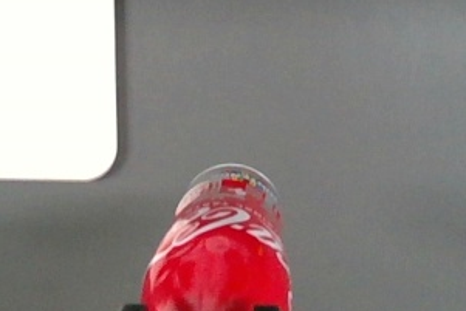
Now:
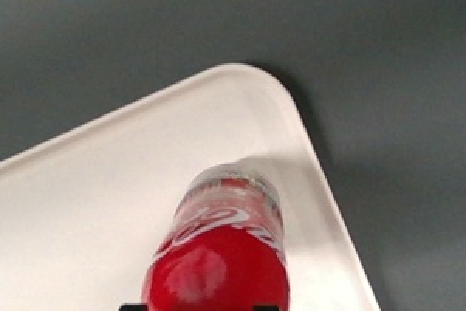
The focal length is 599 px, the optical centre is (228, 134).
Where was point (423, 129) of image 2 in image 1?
out of view
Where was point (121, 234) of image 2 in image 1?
out of view
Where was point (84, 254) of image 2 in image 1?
out of view
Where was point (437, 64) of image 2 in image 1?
out of view
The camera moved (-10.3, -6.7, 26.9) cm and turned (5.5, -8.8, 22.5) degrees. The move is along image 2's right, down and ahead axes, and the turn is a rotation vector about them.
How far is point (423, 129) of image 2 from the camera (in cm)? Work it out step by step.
In image 1: out of view, so can't triangulate
Depth by eye ≈ 30.5 cm
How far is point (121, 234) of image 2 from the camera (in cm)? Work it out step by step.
In image 1: out of view, so can't triangulate
Depth by eye ≈ 33.2 cm
